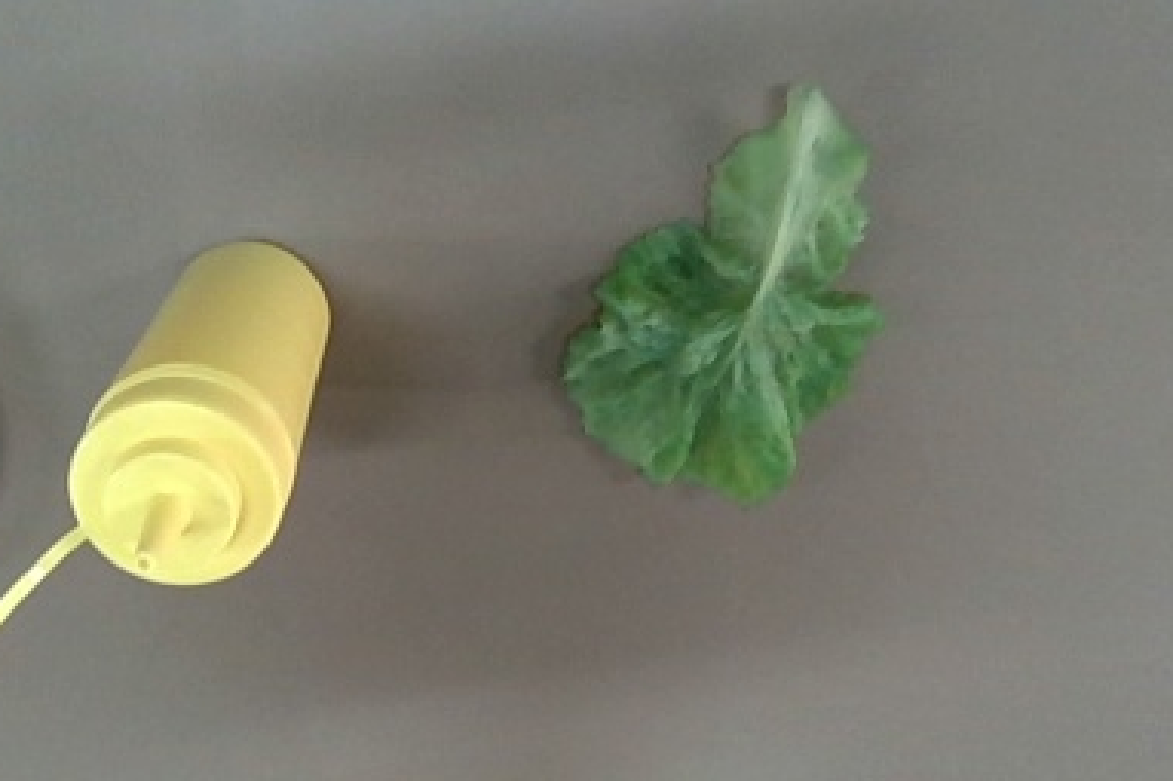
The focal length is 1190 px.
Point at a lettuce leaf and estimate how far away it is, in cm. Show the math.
Position in the image: (733, 320)
Edges: (637, 471), (850, 131)
Size in pixels = √((850 − 637)² + (471 − 131)²) = 401 px
Real size ≈ 16.1 cm
Distance = focal length × real size ÷ size in pixels = 1190 × 16.1 ÷ 401 = 47.8 cm
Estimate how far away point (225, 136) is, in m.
0.455
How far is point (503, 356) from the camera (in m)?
0.500
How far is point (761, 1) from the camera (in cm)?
43.7
